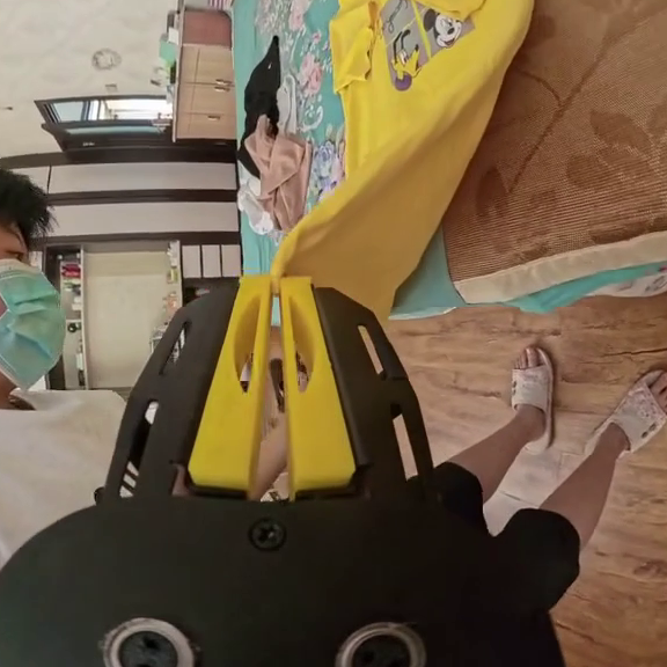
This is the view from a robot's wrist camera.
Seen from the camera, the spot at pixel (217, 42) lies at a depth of 160.3 centimetres.
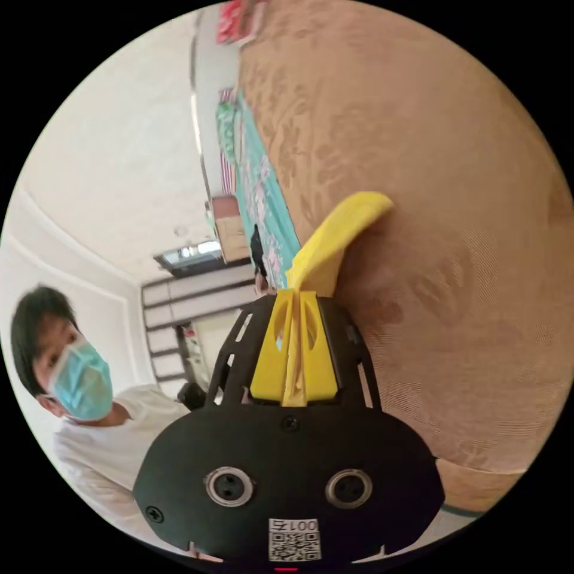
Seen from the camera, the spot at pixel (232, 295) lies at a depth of 417.5 centimetres.
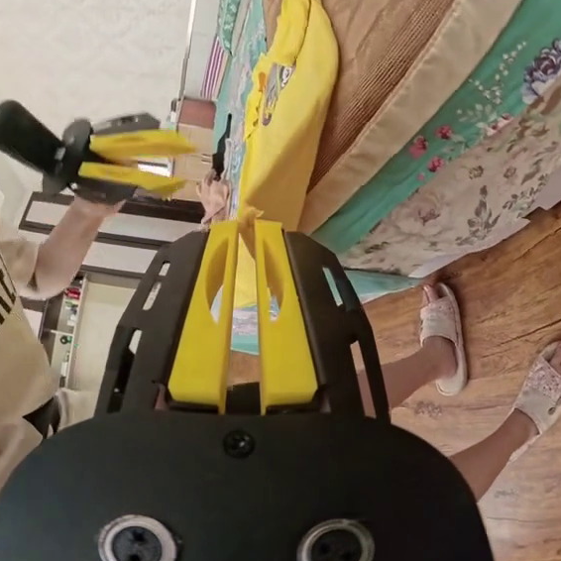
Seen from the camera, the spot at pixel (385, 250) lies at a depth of 52.7 centimetres.
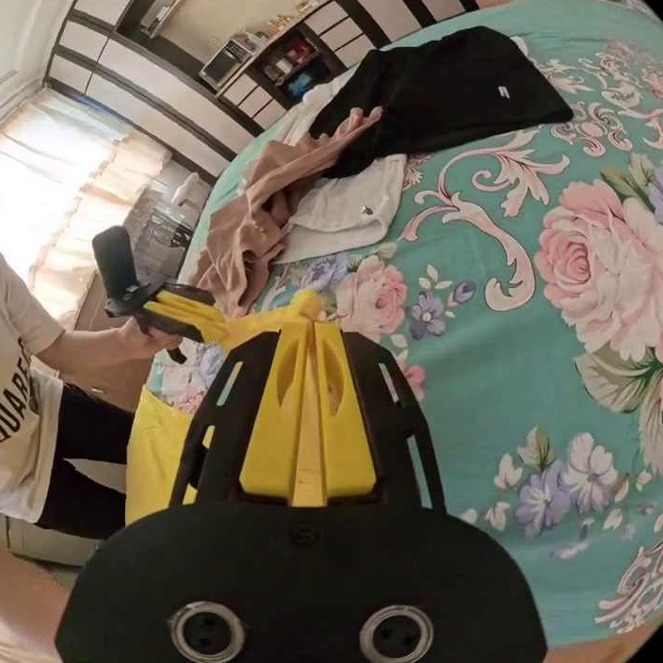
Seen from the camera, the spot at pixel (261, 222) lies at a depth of 38.1 centimetres.
